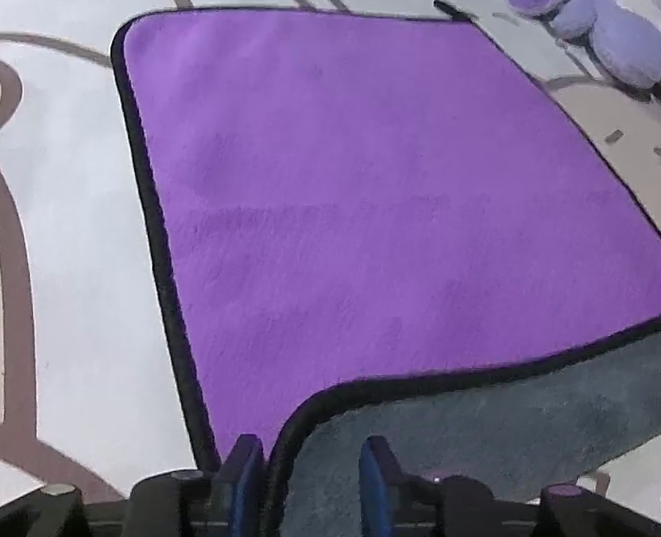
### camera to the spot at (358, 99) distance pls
Roughly 12.7 in.

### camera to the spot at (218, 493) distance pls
Roughly 3.9 in.

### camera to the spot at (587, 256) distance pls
Roughly 11.5 in.

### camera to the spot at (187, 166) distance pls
Roughly 9.9 in.

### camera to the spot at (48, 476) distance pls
Roughly 6.3 in.

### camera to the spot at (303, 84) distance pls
Roughly 12.5 in.

